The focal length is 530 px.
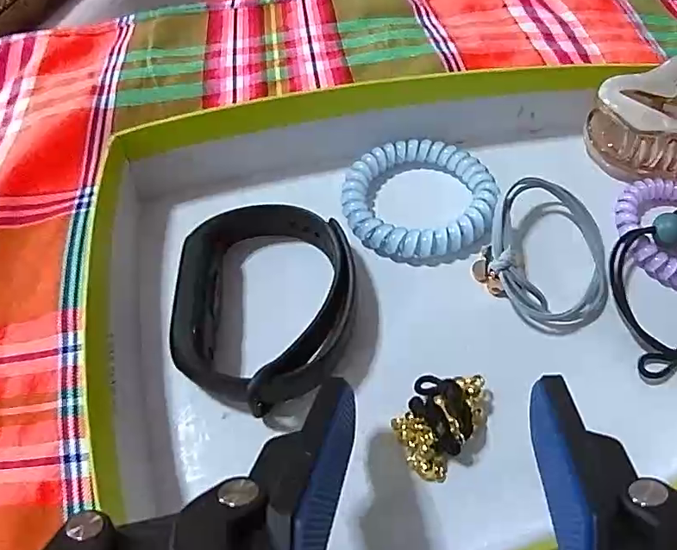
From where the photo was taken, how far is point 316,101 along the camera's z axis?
0.582ft

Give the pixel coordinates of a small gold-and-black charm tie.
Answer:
(444, 423)

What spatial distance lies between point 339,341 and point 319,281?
3.0 centimetres

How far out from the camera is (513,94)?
189mm

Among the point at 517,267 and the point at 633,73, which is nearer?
the point at 517,267

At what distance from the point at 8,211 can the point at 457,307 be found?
0.179 metres

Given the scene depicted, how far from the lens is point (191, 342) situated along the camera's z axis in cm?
14.1

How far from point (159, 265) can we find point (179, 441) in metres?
0.061

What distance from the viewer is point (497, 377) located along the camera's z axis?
150 mm

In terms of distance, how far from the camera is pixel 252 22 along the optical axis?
25.3cm

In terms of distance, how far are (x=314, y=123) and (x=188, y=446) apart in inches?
4.52

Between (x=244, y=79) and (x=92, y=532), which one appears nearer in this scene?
(x=92, y=532)

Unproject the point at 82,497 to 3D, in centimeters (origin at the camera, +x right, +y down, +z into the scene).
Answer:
(-7.8, 6.5, 13.4)

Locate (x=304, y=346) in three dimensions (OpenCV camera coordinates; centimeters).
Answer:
(-0.9, 1.9, 13.9)

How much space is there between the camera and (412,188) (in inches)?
7.45

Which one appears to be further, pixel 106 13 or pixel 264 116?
pixel 106 13

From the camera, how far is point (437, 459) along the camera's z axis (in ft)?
0.442

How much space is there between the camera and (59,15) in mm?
340
